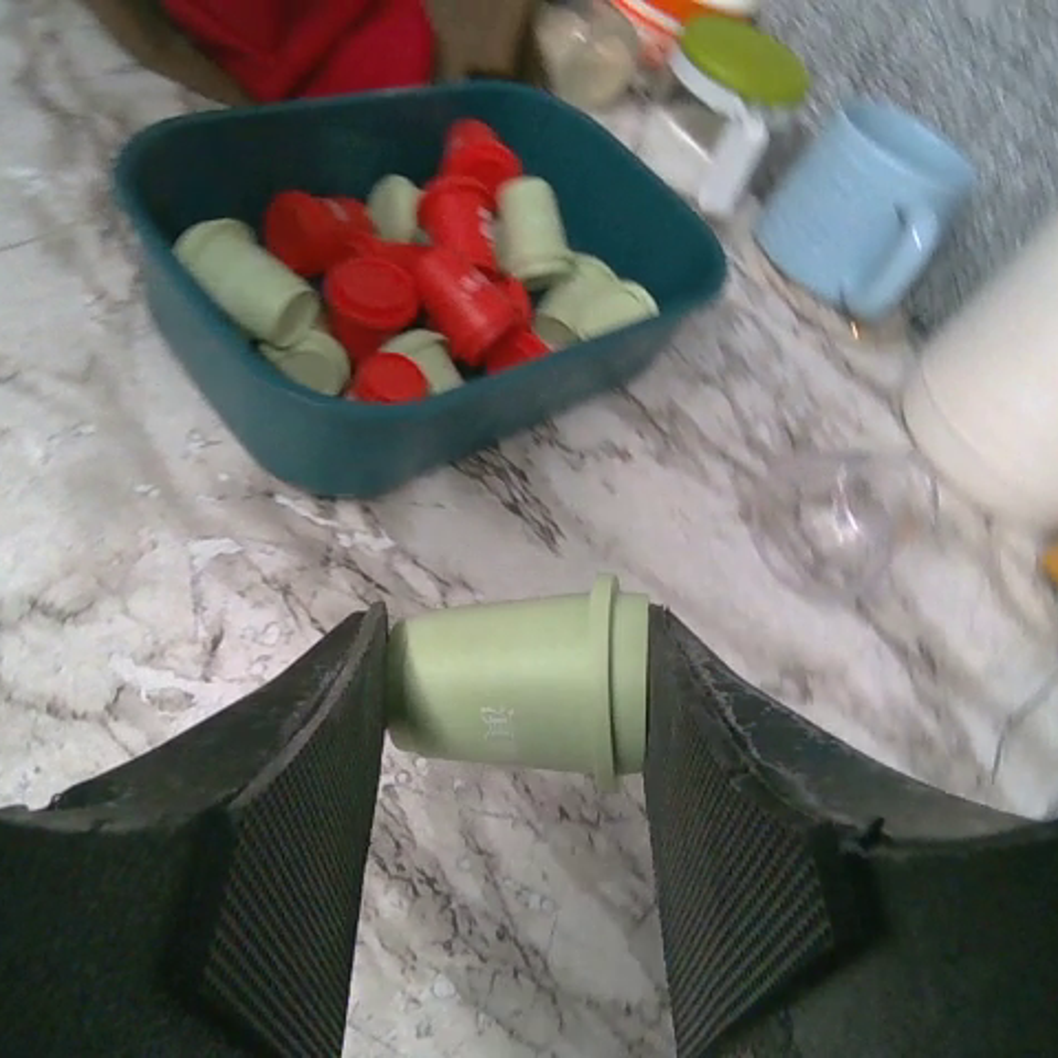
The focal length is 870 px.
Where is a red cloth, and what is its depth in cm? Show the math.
Pixel: (285, 49)
Opposite edges: (203, 50), (433, 50)
Span in the image = 433 - 203 = 230 px
Physical span ≈ 12.0 cm
Distance from the camera = focal length · physical span / span in the image = 870 · 12.0 / 230 = 45.4 cm
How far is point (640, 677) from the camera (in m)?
0.14
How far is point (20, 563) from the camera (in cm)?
28.1
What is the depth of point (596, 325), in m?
0.39
